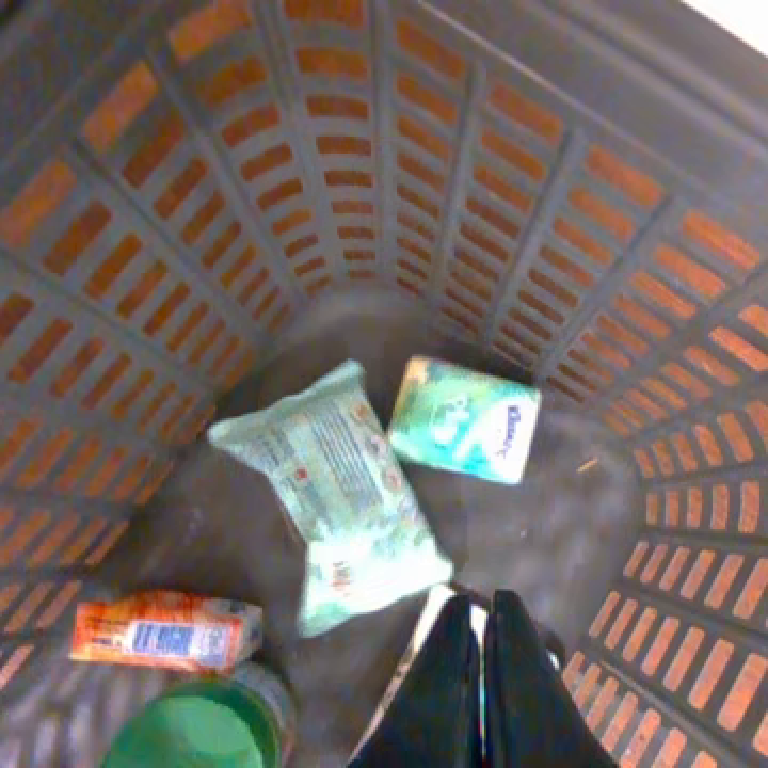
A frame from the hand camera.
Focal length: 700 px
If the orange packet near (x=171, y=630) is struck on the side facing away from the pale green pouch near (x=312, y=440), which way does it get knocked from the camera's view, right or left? Right
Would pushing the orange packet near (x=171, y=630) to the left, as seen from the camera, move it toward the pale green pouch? No
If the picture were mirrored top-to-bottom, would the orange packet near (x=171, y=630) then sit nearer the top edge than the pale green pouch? Yes
